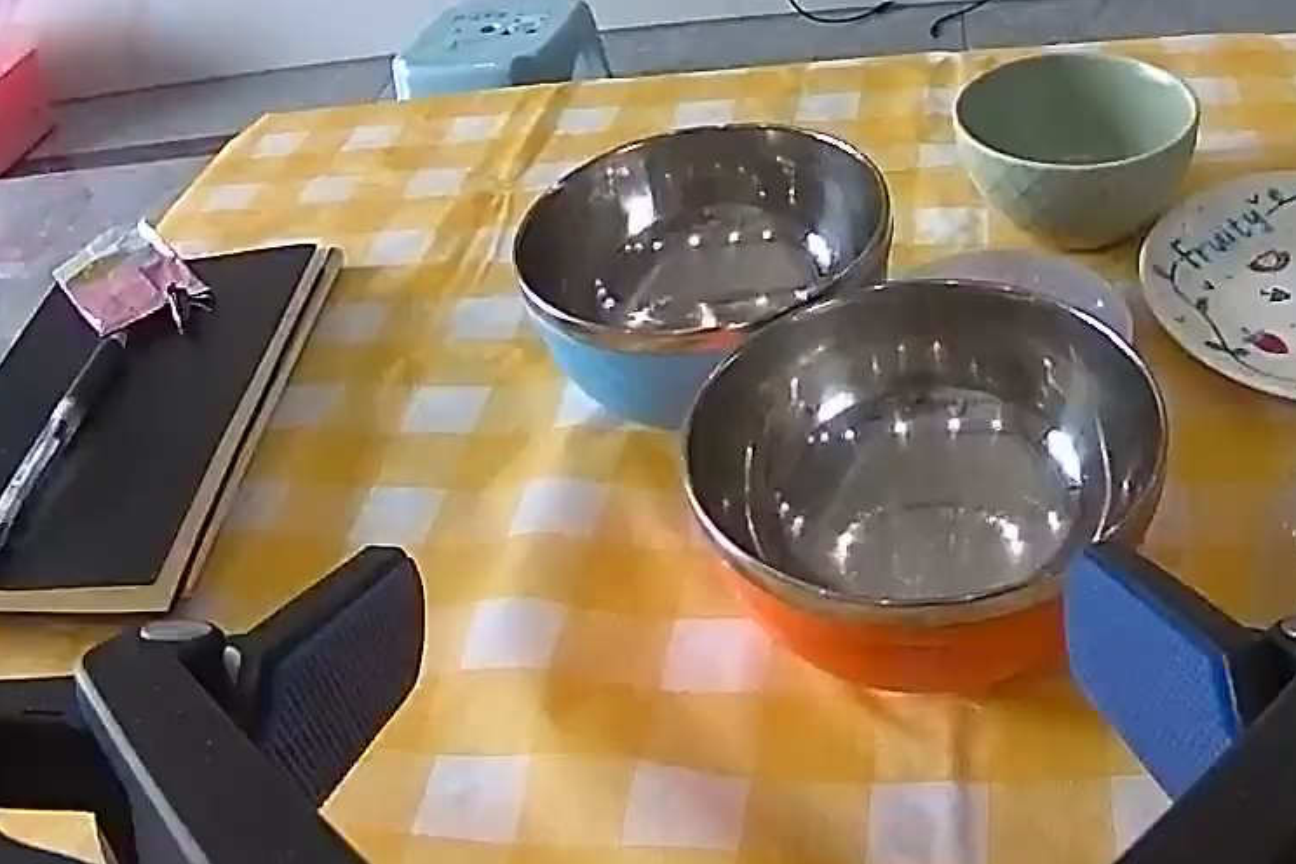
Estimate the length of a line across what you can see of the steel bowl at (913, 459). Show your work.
True size ≈ 12.4 cm
Opposite edges: (693, 507), (1162, 400)
Apparent size = sqrt((1162 - 693)^2 + (507 - 400)^2) = 481 px
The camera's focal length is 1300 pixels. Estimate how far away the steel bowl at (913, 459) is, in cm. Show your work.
Depth = focal length * true size / apparent size = 1300 * 12.4 / 481 = 33.5 cm
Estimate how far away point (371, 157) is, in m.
0.65
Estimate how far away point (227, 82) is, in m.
1.82
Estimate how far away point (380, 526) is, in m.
0.42
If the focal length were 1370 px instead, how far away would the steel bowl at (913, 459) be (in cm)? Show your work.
Depth = focal length * true size / apparent size = 1370 * 12.4 / 481 = 35.3 cm
